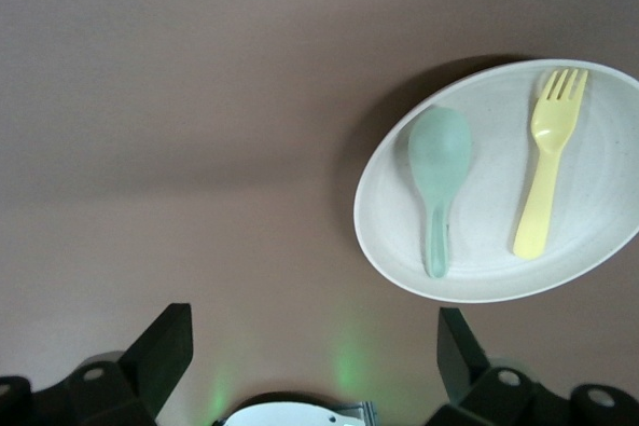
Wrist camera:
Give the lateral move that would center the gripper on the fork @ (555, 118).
Should be 0.138 meters to the right.
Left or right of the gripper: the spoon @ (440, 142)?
I'd say right.
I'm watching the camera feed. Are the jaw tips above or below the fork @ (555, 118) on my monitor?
In the picture, the jaw tips are below the fork @ (555, 118).
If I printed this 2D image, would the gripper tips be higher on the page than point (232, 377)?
Yes.
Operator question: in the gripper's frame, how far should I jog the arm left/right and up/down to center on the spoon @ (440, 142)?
In the gripper frame, pointing the fingers straight at the spoon @ (440, 142) calls for a shift of 0.068 meters to the right and 0.072 meters up.
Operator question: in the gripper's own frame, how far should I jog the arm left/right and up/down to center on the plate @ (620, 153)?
It's 0.191 meters to the right and 0.065 meters up.
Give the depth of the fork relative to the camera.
It's roughly 0.248 meters from the lens.
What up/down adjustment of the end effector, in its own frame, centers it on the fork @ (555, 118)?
The up/down offset of the fork @ (555, 118) from the tool axis, in the gripper's frame, is 0.087 meters up.
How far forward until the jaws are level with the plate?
0.111 meters forward.
